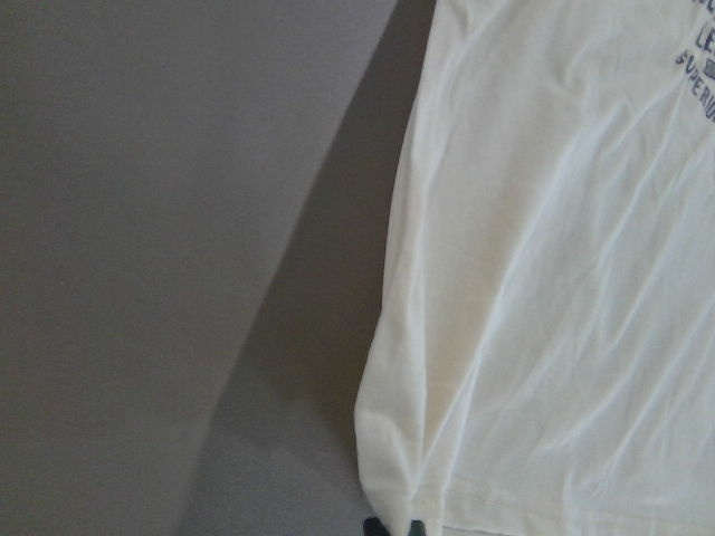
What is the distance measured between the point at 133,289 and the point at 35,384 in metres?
0.04

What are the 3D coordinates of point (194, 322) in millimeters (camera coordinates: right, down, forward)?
(-52, 16, 165)

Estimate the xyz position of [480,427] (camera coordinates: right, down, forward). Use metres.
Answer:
(0.052, 0.067, 0.222)

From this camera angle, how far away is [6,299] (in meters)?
0.14

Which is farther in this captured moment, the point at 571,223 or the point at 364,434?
the point at 571,223

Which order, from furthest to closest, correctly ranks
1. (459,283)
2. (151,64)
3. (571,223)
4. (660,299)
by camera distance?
1. (660,299)
2. (571,223)
3. (459,283)
4. (151,64)

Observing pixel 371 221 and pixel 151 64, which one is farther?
pixel 371 221

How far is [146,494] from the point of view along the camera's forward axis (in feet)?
0.54

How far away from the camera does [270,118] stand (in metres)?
0.17

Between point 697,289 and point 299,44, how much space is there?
0.24m

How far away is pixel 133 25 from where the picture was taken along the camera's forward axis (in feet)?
0.48

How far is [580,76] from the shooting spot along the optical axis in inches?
8.74

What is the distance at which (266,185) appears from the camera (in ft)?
0.56

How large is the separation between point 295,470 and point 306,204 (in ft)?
0.31

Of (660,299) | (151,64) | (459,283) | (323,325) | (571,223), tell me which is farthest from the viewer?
(660,299)

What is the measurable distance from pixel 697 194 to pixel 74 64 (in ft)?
0.94

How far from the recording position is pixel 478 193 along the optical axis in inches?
8.12

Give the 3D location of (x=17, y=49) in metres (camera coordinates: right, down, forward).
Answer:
(-0.090, -0.058, 0.136)

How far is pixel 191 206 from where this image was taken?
0.526ft

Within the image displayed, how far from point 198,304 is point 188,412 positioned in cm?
3.6

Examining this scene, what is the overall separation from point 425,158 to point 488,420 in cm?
11.5

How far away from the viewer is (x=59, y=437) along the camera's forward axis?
0.15 meters

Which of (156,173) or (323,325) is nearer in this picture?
(156,173)
